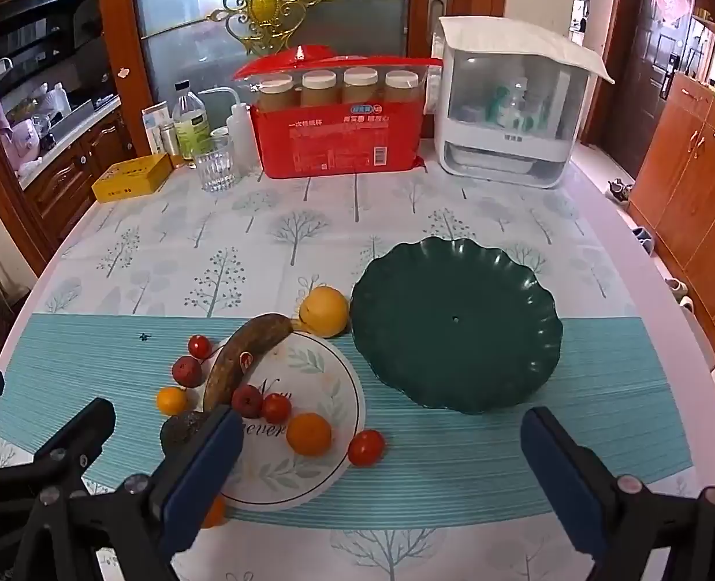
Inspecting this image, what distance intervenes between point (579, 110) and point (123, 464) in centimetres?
82.7

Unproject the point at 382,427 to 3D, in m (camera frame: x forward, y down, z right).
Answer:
(0.318, 0.131, 0.022)

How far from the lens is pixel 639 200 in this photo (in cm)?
167.2

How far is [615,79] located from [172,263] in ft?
11.464

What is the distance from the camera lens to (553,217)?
0.534 m

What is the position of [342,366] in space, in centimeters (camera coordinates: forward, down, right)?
(36.4, 7.9, -1.6)

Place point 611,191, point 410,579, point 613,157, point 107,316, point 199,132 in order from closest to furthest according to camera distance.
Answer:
1. point 410,579
2. point 107,316
3. point 199,132
4. point 611,191
5. point 613,157

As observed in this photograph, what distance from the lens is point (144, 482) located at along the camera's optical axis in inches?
2.68

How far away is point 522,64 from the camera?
1.456 ft

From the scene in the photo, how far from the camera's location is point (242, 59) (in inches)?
24.98

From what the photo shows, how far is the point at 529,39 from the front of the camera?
1.335 feet

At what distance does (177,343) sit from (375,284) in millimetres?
253

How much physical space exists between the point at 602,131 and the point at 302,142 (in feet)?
10.582

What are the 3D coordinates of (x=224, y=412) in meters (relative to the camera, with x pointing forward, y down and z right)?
(0.104, 0.039, -0.044)

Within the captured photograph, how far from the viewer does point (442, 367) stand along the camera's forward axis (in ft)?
1.148

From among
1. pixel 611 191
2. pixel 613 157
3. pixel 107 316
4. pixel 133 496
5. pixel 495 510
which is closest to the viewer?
pixel 133 496

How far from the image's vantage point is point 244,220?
541 mm

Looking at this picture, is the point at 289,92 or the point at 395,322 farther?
the point at 289,92

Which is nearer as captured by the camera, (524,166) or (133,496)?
(133,496)

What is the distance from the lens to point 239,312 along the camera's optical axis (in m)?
0.418

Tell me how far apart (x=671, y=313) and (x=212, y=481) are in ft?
1.996

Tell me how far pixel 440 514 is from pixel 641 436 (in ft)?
0.819

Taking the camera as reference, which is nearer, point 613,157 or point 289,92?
point 289,92
